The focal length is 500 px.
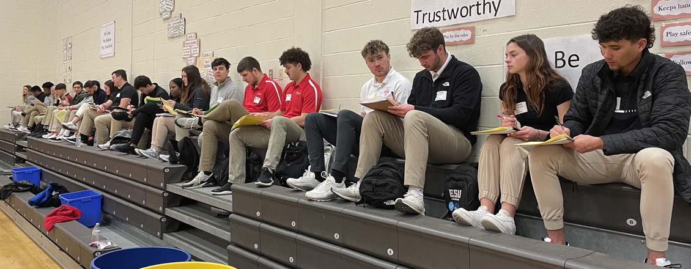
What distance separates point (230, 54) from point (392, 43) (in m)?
2.24

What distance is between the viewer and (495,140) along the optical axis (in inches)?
86.7

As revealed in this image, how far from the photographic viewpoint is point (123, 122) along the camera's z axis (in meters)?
5.98

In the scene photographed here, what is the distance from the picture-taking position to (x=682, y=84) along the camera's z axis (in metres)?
1.83

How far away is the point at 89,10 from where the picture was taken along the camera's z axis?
871 cm

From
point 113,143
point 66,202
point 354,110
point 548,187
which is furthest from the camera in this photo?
point 113,143

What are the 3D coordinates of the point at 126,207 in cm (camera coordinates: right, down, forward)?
(-209, 70, 476)

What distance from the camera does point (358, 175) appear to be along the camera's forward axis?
102 inches

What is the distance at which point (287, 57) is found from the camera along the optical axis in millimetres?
3844

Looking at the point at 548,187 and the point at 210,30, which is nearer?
the point at 548,187

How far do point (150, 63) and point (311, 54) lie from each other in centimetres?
345

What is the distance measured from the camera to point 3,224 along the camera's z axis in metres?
5.36

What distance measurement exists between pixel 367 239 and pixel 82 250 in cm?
214

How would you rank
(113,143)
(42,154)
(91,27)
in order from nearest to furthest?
(113,143), (42,154), (91,27)

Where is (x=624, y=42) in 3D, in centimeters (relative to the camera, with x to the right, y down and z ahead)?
(103, -34, 185)

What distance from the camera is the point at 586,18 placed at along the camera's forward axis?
246cm

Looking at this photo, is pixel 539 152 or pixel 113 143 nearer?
pixel 539 152

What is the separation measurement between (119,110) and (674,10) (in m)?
5.36

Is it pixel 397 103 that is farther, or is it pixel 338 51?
pixel 338 51

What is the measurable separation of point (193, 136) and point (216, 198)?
56.1 inches

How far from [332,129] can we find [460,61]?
36.0 inches

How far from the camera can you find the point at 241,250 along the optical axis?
3.19m

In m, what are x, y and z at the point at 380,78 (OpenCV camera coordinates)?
(0.23, -0.37, 3.27)
